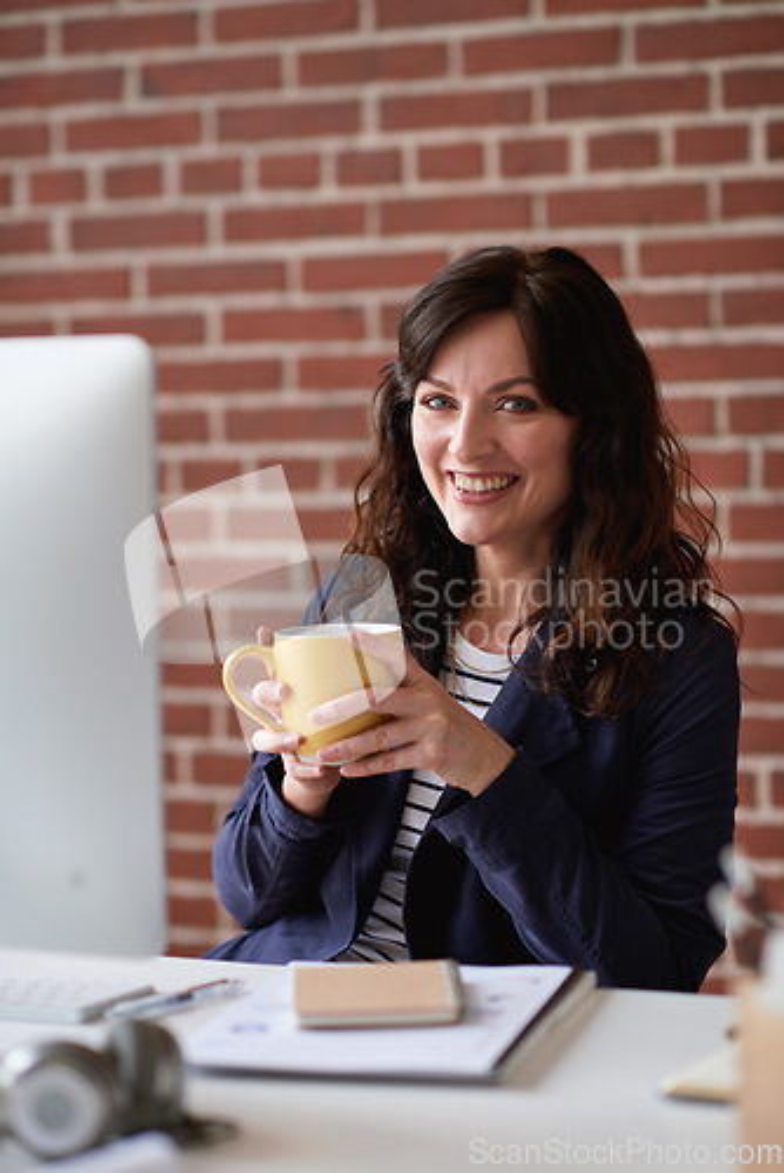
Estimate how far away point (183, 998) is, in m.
3.080
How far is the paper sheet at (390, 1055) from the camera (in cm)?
270.7
